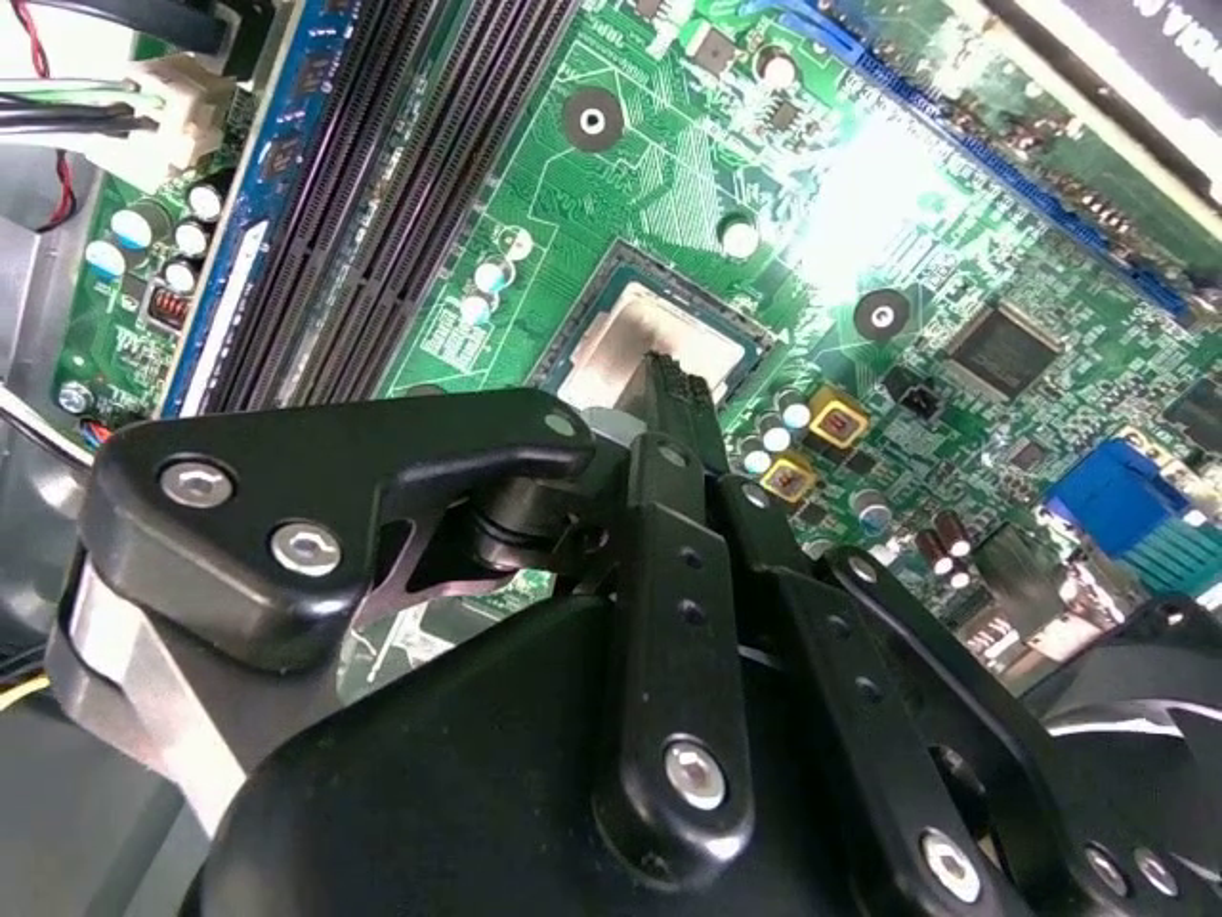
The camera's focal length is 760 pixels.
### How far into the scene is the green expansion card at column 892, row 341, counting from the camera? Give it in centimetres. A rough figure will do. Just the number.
17

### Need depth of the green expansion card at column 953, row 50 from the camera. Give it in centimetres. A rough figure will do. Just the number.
9

